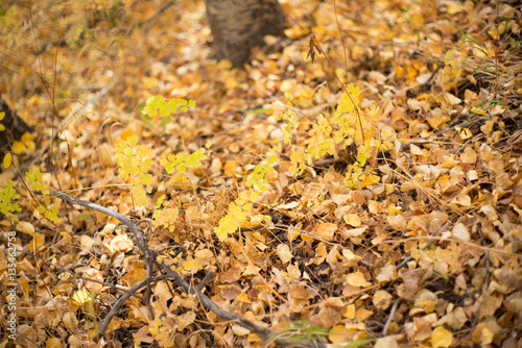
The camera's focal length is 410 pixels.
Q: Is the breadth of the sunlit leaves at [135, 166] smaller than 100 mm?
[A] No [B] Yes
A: [B] Yes
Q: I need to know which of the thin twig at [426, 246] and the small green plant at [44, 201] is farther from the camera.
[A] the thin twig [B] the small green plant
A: [B] the small green plant
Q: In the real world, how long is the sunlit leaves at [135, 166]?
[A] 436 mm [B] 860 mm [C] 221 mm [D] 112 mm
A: [D] 112 mm
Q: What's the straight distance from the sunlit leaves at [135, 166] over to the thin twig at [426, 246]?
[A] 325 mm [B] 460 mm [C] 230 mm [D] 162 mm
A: [B] 460 mm
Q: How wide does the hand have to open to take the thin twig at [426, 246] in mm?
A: 4 mm.
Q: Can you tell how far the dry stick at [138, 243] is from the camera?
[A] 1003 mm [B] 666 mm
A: [B] 666 mm
